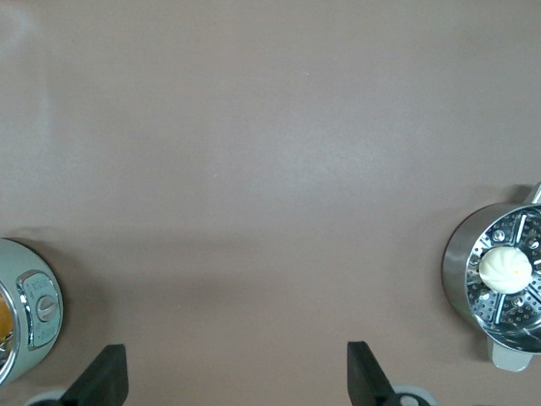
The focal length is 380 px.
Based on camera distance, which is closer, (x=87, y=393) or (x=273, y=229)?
(x=87, y=393)

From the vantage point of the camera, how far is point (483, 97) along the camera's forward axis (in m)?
0.64

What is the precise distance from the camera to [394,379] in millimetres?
665

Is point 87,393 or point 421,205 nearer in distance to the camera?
point 87,393

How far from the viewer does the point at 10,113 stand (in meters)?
0.64

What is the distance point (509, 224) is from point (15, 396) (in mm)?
938

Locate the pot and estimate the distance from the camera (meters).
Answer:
(34, 311), 0.556 meters

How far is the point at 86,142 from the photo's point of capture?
0.65 metres

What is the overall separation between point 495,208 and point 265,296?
414 millimetres

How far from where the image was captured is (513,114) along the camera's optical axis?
2.108 feet

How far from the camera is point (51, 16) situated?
2.089ft

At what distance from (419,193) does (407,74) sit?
0.20 m

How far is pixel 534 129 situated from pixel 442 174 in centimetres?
17.3

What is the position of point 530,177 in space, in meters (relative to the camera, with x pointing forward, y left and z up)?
(0.648, -0.448, 0.043)

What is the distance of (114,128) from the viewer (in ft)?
2.12

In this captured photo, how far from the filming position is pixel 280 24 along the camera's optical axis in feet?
2.09

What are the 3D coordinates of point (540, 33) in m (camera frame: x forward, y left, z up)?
(0.636, -0.451, 0.283)
